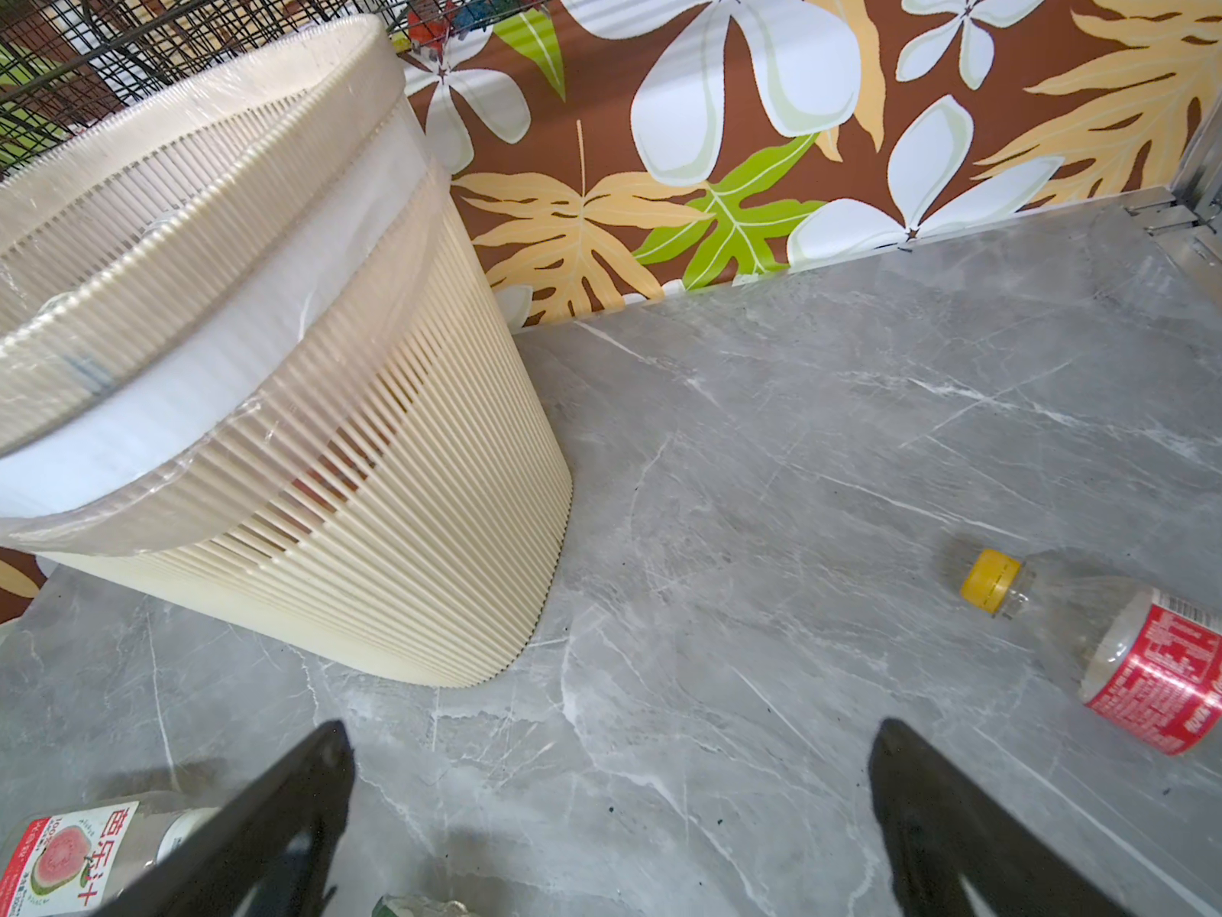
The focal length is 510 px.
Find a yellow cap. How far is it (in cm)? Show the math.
Pixel: (996, 568)
Edge pixels: (976, 606), (1003, 554)
Size in the image = √((1003 - 976)² + (606 - 554)²) = 59 px
True size ≈ 2.9 cm
Depth = focal length · true size / size in the image = 510 · 2.9 / 59 = 25.1 cm
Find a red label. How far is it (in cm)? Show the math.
Pixel: (1168, 692)
Edge pixels: (1138, 737), (1206, 627)
Size in the image = √((1206 - 1138)² + (737 - 627)²) = 129 px
True size ≈ 5.2 cm
Depth = focal length · true size / size in the image = 510 · 5.2 / 129 = 20.6 cm
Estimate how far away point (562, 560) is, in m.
0.398
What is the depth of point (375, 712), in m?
0.372
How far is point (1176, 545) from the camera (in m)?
0.288
